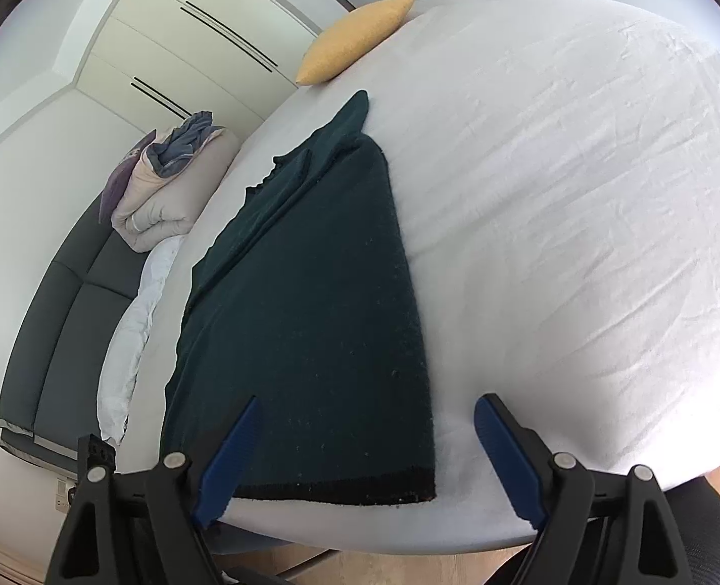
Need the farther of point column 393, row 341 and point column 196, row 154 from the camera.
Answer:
Looks like point column 196, row 154.
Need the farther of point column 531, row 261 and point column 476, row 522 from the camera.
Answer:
Looks like point column 531, row 261.
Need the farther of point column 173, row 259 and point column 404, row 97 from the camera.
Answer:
Looks like point column 173, row 259.
